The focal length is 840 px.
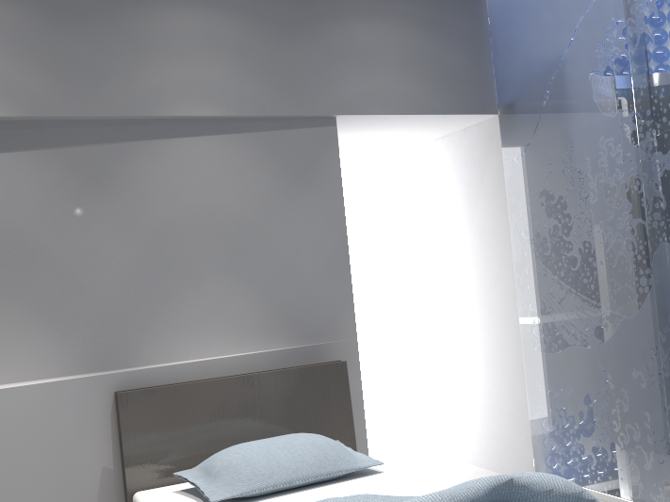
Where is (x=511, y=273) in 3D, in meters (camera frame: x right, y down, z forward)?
(0.95, 0.12, 4.51)

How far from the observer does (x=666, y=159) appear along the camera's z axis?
3373 mm

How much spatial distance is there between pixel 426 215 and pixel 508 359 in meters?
1.16

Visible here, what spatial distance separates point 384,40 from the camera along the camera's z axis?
4241 millimetres

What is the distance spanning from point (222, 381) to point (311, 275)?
2.35 ft

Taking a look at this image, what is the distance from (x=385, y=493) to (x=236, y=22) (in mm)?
2253

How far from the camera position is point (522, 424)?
4.52 meters

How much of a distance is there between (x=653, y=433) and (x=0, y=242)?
9.49 ft

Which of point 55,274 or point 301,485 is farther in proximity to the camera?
point 55,274

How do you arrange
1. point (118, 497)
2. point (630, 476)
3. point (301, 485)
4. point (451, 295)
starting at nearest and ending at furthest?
point (301, 485)
point (118, 497)
point (630, 476)
point (451, 295)

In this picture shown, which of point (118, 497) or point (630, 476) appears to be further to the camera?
point (630, 476)

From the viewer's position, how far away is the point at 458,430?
203 inches

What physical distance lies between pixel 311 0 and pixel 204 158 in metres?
0.96

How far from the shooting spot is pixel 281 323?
395 cm

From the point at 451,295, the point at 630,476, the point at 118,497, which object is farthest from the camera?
the point at 451,295

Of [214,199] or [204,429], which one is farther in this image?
[214,199]

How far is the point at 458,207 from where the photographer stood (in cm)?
496

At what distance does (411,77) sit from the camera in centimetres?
429

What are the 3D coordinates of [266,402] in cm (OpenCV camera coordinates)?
(-30, 67, 366)

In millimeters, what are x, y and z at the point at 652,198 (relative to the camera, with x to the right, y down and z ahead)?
(1322, -219, 3461)

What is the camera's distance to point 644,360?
3606mm

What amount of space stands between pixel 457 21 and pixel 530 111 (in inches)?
25.6

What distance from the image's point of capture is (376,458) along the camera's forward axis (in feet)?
18.0
